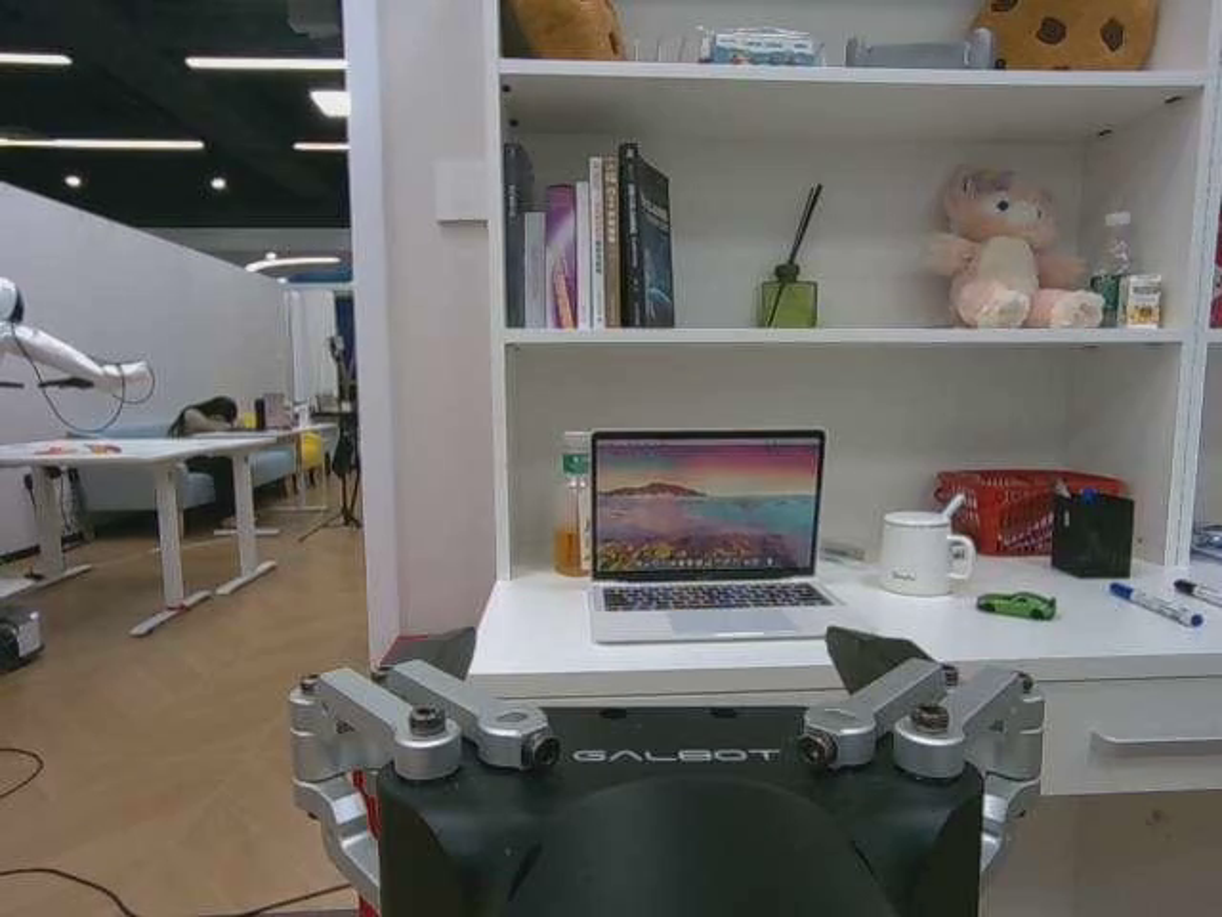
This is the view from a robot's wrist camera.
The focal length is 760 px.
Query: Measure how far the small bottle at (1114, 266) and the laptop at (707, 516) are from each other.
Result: The distance is about 0.724 m.
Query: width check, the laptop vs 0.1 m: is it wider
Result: Yes
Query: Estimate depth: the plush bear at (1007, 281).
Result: The depth is 1.102 m.
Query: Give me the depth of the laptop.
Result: 0.940 m.
